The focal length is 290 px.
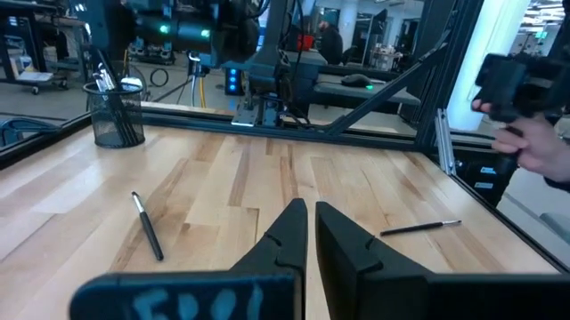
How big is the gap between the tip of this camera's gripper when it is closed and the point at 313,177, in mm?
375

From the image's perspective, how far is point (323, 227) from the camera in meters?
0.09

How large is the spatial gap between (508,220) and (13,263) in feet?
1.96

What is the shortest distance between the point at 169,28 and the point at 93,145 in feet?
0.82

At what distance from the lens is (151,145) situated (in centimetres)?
52.2

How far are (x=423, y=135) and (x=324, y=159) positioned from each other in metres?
0.26

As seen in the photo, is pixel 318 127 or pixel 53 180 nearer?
pixel 53 180

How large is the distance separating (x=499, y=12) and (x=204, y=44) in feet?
13.19

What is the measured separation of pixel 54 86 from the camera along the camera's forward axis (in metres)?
3.38

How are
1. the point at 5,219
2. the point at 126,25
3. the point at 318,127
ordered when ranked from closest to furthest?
the point at 5,219 → the point at 126,25 → the point at 318,127

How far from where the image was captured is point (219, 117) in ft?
2.17

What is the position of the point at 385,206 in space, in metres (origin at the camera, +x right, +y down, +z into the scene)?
(0.144, 0.065, 0.425)

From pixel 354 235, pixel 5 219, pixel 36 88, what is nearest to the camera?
pixel 354 235

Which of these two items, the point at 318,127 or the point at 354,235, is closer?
the point at 354,235

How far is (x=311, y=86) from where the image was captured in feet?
3.00

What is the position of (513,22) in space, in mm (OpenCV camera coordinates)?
(2536, -1574, 3201)

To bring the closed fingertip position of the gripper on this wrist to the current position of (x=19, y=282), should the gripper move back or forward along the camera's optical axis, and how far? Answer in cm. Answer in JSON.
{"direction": "forward", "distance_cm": 13.1}

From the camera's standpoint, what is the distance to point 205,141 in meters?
0.57

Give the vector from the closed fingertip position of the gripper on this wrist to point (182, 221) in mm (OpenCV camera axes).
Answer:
(-134, 51, 229)

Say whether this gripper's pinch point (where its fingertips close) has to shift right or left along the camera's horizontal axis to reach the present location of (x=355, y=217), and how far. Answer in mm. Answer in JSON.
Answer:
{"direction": "right", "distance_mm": 82}

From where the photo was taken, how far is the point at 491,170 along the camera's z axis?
0.66 m

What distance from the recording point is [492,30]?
3260 mm

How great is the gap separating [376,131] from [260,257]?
0.68 meters

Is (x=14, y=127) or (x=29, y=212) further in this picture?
(x=14, y=127)

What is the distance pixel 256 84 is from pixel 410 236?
1.333 feet

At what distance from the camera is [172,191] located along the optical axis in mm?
393

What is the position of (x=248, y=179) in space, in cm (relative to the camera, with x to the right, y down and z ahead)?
(-6.2, 2.6, 45.3)
